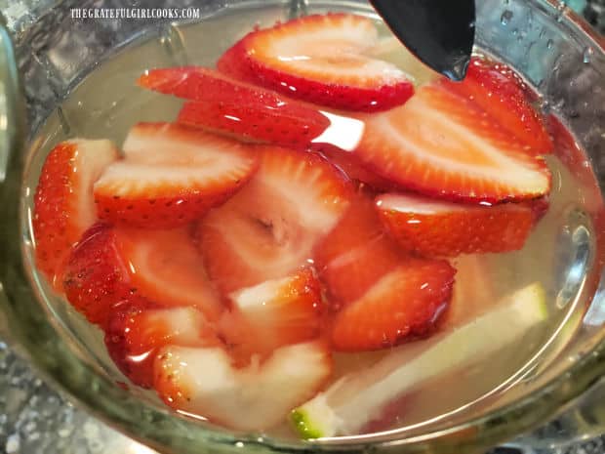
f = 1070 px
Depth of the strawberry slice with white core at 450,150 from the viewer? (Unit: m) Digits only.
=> 0.213
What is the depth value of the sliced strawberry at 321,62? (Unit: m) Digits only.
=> 0.228
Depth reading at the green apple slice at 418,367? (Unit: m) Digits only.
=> 0.193
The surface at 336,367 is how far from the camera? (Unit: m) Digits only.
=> 0.192
